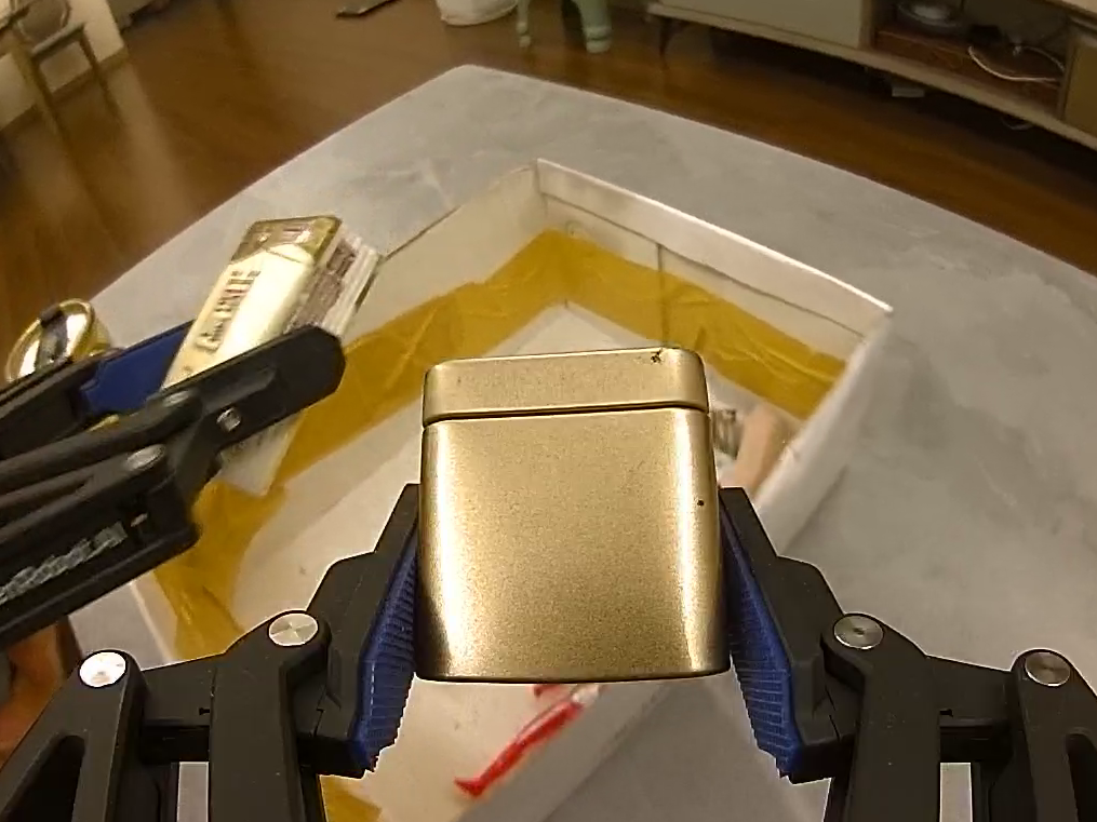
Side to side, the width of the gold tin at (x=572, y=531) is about 1.8 inches.
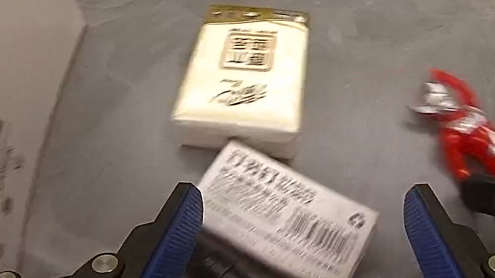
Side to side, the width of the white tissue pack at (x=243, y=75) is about 2.1 inches.
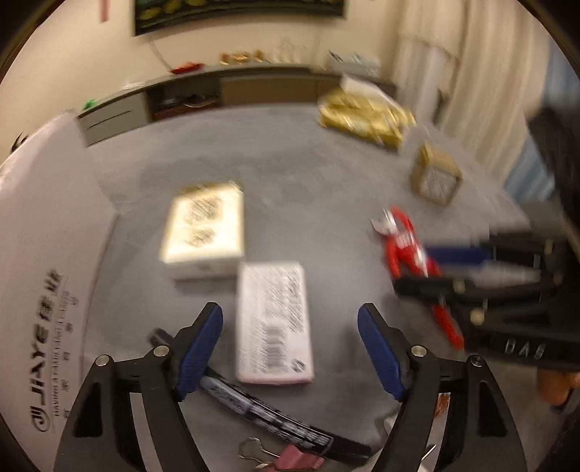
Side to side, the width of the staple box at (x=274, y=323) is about 1.5 inches.
